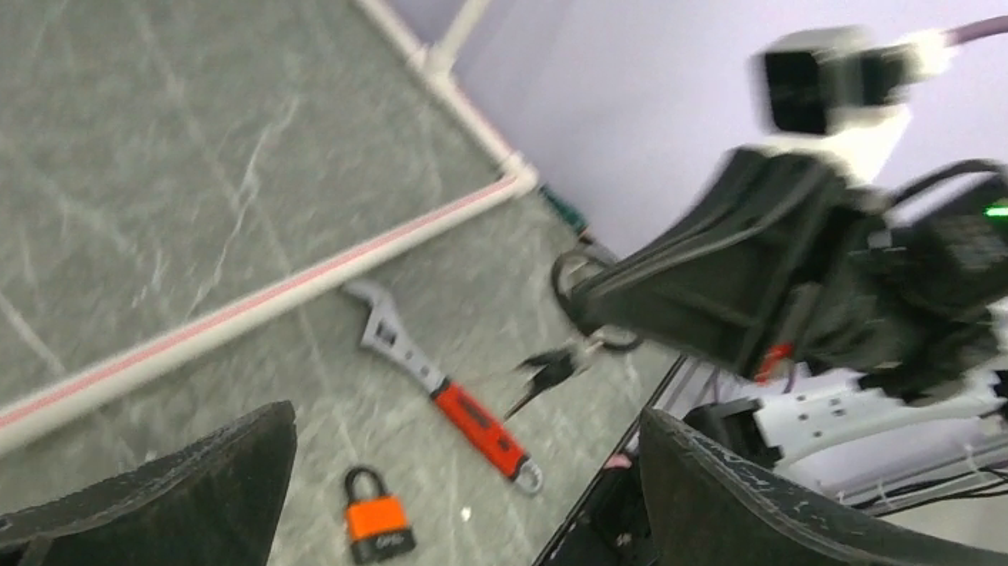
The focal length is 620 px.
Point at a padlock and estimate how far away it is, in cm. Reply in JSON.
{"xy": [379, 538], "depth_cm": 44.1}
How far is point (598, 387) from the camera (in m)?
0.70
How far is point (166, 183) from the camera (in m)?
0.52
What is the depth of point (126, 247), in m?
0.47
